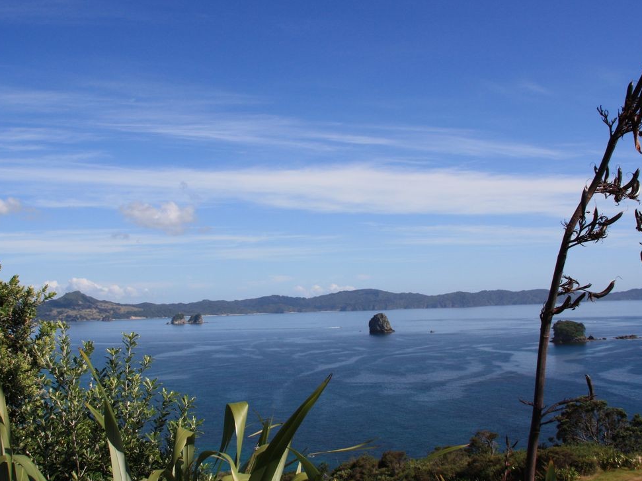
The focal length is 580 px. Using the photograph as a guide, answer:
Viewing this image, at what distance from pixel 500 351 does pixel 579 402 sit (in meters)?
84.5

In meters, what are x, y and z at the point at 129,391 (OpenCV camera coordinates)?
(-2.01, 1.59, 5.97)

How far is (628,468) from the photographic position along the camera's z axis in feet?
63.3

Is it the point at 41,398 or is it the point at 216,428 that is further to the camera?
the point at 216,428

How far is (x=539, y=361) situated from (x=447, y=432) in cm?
4097

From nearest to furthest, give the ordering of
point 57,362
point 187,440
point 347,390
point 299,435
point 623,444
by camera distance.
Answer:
point 187,440
point 57,362
point 623,444
point 299,435
point 347,390

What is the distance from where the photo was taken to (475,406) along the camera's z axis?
46458mm

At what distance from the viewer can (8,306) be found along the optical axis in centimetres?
774

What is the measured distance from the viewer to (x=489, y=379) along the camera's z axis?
188 ft

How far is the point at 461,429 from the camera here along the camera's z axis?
39.9 metres

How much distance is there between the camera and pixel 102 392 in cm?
142

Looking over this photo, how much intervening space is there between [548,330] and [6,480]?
146 centimetres

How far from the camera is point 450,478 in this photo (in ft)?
69.2

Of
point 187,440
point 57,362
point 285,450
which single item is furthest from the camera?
point 57,362

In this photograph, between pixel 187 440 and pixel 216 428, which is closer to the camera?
pixel 187 440

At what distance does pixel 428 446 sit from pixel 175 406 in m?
33.0

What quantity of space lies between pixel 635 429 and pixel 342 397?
25.2m

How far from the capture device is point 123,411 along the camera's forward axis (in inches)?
229

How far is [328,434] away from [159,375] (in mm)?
25055

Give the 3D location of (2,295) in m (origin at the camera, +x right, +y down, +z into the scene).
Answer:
(-4.40, 0.75, 7.75)

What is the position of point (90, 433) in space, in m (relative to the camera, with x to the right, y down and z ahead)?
(-2.46, 2.06, 6.02)

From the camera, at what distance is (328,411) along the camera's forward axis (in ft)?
149

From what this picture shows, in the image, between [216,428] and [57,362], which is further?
[216,428]
